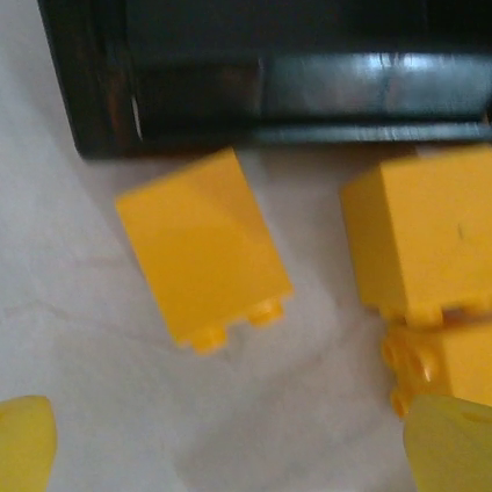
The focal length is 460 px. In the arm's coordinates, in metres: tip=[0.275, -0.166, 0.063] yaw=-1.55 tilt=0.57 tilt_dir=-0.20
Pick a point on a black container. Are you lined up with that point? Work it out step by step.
Black container: pixel (176, 57)
Going straight down, the gripper lands at: (207, 378)
Error right in the image: about -0.011 m
Error up in the image: about 0.076 m
Image right, in the arm's axes = (cos(yaw), sin(yaw)) = (cos(-1.55), sin(-1.55)) = (0.021, -1.000)
Image up, in the arm's axes = (-sin(yaw), cos(yaw)) = (1.000, 0.021)
Move = error right * image right + error up * image up = -0.011 * (0.021, -1.000) + 0.076 * (1.000, 0.021) = (0.076, 0.013) m
Goal = tip + move = (0.275, -0.166) + (0.076, 0.013) = (0.351, -0.153) m
Distance to move = sqrt(0.076^2 + 0.013^2) = 0.077 m
Lined up (within 0.02 m)? 0.077 >= 0.02, so no
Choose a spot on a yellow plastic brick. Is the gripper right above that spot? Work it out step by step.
Yellow plastic brick: pixel (194, 225)
Going straight down, the gripper lands at: (207, 378)
Error right in the image: about -0.006 m
Error up in the image: about 0.042 m
Image right, in the arm's axes = (cos(yaw), sin(yaw)) = (cos(-1.55), sin(-1.55)) = (0.021, -1.000)
Image up, in the arm's axes = (-sin(yaw), cos(yaw)) = (1.000, 0.021)
Move = error right * image right + error up * image up = -0.006 * (0.021, -1.000) + 0.042 * (1.000, 0.021) = (0.042, 0.007) m
Goal = tip + move = (0.275, -0.166) + (0.042, 0.007) = (0.317, -0.159) m
Distance to move = sqrt(0.042^2 + 0.007^2) = 0.043 m
Lined up (within 0.02 m)? 0.043 >= 0.02, so no
